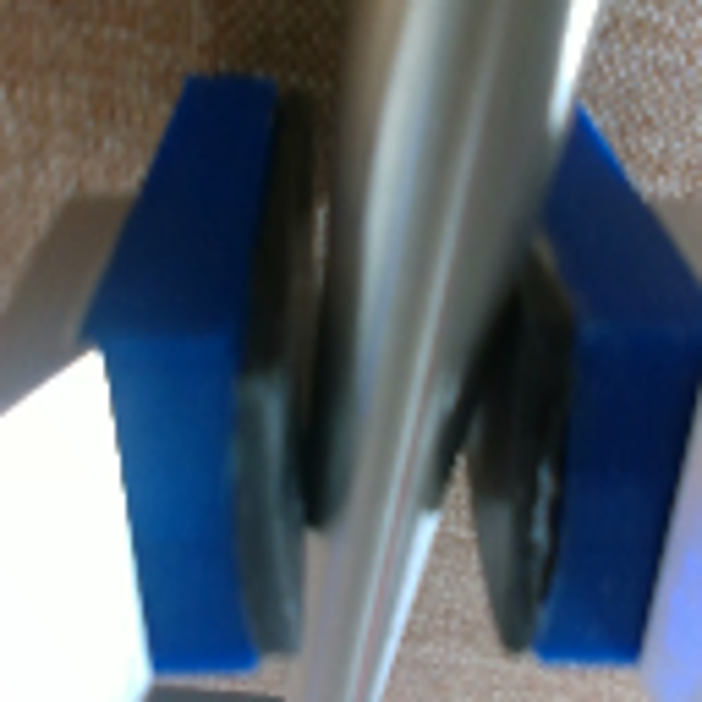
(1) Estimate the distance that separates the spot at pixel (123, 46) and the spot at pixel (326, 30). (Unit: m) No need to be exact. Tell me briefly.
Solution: Just about 0.02 metres.
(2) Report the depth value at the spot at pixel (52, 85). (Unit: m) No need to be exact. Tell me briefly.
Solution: The depth is 0.07 metres.
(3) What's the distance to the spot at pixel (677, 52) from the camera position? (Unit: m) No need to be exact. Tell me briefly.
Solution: 0.06 metres or so.
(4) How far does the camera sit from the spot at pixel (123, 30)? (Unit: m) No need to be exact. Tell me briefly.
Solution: That's 0.07 metres.
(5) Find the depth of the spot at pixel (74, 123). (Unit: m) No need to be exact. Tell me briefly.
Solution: About 0.07 metres.
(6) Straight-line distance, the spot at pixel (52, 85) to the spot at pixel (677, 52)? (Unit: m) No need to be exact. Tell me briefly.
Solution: About 0.06 metres apart.
